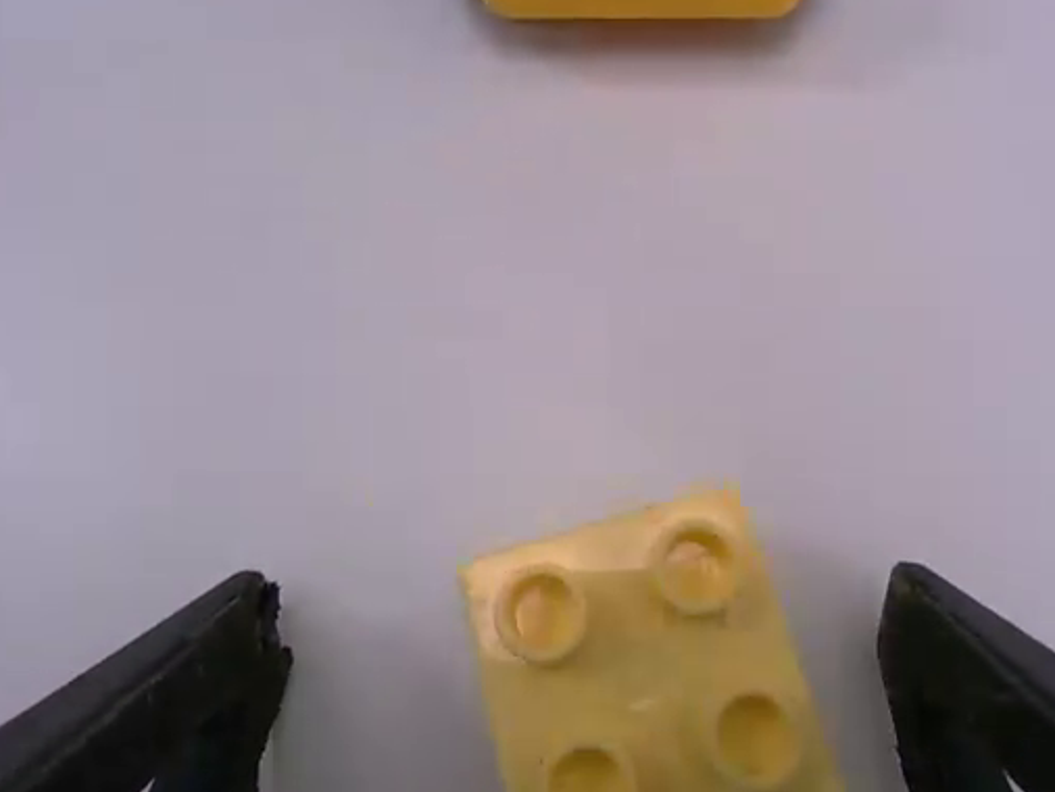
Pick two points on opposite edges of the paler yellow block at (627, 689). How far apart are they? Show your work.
Real size: about 3.1 cm
Opposite edges: (493, 727), (788, 645)
Size in the image = sqrt((788 - 493)^2 + (727 - 645)^2) = 306 px
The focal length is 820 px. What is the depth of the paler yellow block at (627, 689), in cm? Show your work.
Distance from the camera = focal length * real size / size in the image = 820 * 3.1 / 306 = 8.3 cm
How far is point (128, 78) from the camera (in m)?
0.138
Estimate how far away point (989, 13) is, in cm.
14.1
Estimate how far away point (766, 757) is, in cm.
8.1
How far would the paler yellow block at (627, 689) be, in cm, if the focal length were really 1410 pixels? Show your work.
Distance from the camera = focal length * real size / size in the image = 1410 * 3.1 / 306 = 14.3 cm
